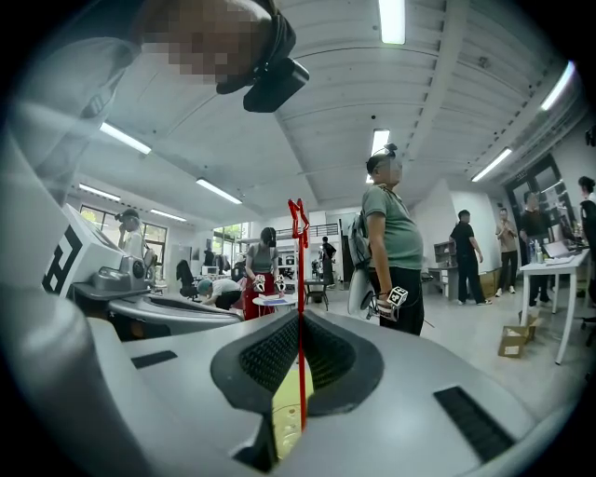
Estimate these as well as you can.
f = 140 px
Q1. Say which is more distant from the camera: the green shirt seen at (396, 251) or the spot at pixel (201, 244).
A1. spot at pixel (201, 244)

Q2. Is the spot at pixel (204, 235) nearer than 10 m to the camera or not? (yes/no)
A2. Yes.

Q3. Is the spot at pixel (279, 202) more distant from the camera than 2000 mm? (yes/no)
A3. Yes.

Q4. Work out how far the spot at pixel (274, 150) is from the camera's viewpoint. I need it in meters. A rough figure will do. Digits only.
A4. 2.23

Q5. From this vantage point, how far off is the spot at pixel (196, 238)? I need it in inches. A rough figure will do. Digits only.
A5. 220

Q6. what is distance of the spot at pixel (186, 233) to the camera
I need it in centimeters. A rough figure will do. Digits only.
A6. 520

